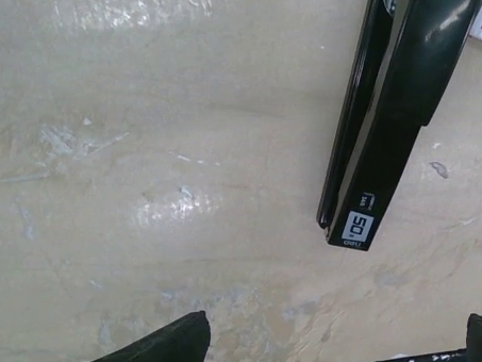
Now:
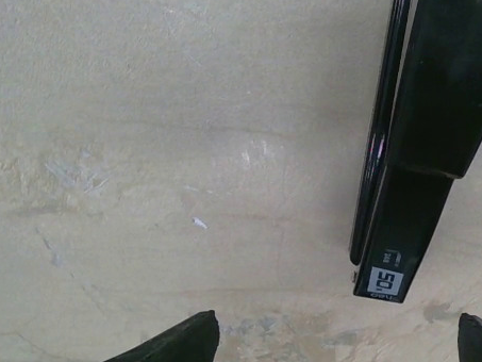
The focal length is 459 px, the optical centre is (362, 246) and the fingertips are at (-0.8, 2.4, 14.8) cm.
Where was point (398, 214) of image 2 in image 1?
[375, 159]
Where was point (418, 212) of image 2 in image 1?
[392, 157]
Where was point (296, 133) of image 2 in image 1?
[283, 111]
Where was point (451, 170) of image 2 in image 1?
[421, 118]
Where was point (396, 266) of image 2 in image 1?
[369, 210]
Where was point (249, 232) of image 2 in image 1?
[230, 201]
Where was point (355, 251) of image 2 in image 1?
[325, 214]
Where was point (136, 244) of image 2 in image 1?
[119, 213]
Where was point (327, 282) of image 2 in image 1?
[294, 249]
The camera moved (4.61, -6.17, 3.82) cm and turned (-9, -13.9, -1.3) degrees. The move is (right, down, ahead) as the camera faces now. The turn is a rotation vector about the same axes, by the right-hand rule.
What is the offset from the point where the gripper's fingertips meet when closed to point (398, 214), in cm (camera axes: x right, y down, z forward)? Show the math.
In image 1: (375, 159)
Lens distortion: small
With the camera's turn undone = (375, 159) rotated by (9, 13.9, 1.3) degrees = (496, 78)
Disparity in y = 78 - 214 = -136 px
Pixels from centre = 78 - 246 = -168 px
Depth = (focal length · move down - pixels from centre · move ahead) / disparity = (459 · (-6.17) - (-168) · 3.82) / (-136) = (-2832.03 - (-641.76)) / (-136) = -2190.27 / (-136) = 16.1 cm
Right of the camera = (x - centre x) · depth / focal length = (398 - 362) · 16.1 / 459 = 1.3 cm
Down from the camera = (y - centre y) · depth / focal length = (214 - 246) · 16.1 / 459 = -1.1 cm
From the fingertips = (right, down, depth) - fingertips = (1.3, -1.1, 16.1) - (-0.8, 2.4, 14.8) = (2.1, -3.5, 1.3) cm
Between the fingers? no
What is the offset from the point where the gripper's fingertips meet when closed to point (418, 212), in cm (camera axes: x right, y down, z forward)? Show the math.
In image 1: (392, 157)
Lens distortion: small
With the camera's turn undone = (392, 157) rotated by (9, 13.9, 1.3) degrees = (515, 74)
Disparity in y = 74 - 212 = -138 px
Pixels from centre = 74 - 246 = -172 px
Depth = (focal length · move down - pixels from centre · move ahead) / disparity = (459 · (-6.17) - (-172) · 3.82) / (-138) = (-2832.03 - (-657.04)) / (-138) = -2174.99 / (-138) = 15.8 cm
Right of the camera = (x - centre x) · depth / focal length = (418 - 362) · 15.8 / 459 = 1.9 cm
Down from the camera = (y - centre y) · depth / focal length = (212 - 246) · 15.8 / 459 = -1.2 cm
From the fingertips = (right, down, depth) - fingertips = (1.9, -1.2, 15.8) - (-0.8, 2.4, 14.8) = (2.7, -3.6, 1.0) cm
Between the fingers? no
